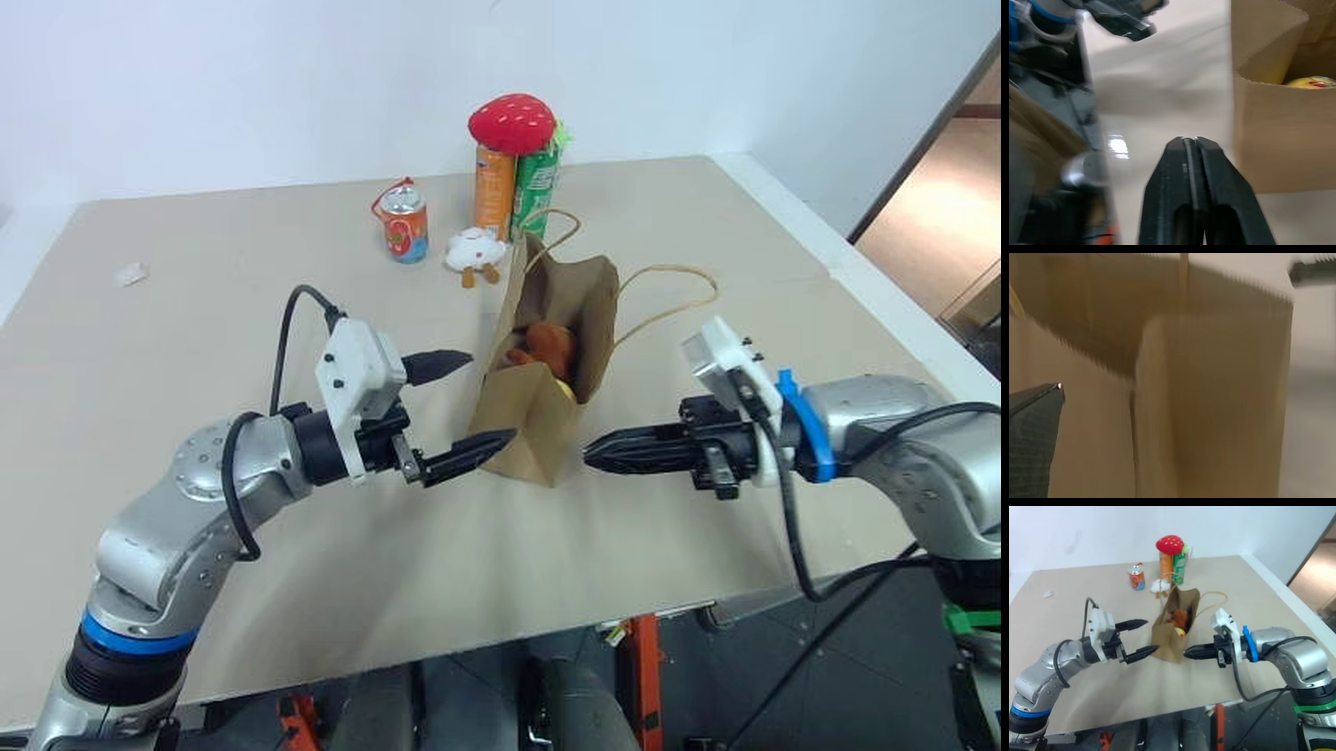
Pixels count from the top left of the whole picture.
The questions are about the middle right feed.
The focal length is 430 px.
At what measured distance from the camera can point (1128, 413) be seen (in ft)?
0.378

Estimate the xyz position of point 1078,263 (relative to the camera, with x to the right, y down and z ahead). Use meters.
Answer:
(-0.052, -0.062, 0.237)

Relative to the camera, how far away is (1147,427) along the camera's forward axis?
0.121 metres

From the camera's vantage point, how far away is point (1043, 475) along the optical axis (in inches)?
3.35

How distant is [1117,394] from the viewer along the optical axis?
0.116 metres

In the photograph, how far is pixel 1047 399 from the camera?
0.091 m

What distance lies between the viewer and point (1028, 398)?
0.276ft

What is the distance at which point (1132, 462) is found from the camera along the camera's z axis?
11.9 cm

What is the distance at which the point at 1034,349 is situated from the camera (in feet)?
0.455

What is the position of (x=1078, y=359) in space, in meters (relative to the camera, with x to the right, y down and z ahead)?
(-0.027, -0.005, 0.125)

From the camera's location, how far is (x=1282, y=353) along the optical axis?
0.167m
